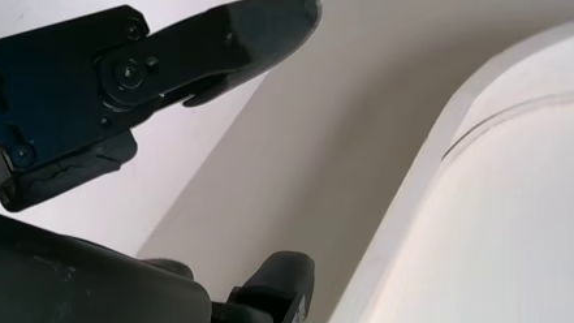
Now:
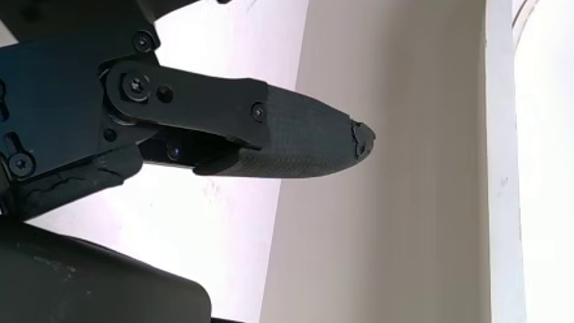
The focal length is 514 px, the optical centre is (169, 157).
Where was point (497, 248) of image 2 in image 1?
[347, 318]
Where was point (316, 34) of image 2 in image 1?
[299, 73]
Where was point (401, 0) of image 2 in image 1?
[384, 77]
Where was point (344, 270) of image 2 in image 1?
[224, 285]
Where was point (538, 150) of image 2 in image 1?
[429, 255]
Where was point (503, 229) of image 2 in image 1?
[359, 305]
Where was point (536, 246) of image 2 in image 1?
out of view
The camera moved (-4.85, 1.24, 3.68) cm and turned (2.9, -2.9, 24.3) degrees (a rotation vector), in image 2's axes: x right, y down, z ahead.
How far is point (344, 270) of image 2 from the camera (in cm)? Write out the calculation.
Same point in image 1: (224, 285)
Lens distortion: small
Corrected for the turn = (224, 285) rotated by (-2.9, 2.9, -24.3) degrees = (305, 273)
Disparity in x = 305 - 344 = -39 px
Pixels from centre = 305 - 169 = 136 px
Depth = (focal length * move right - pixels from centre * move ahead) / disparity = (514 * (-4.85) - 136 * 3.68) / (-39) = (-2492.9 - 500.48) / (-39) = -2993.38 / (-39) = 76.8 cm
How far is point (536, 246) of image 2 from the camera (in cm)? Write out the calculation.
Same point in image 1: out of view, so can't triangulate
Depth by eye: about 66.3 cm
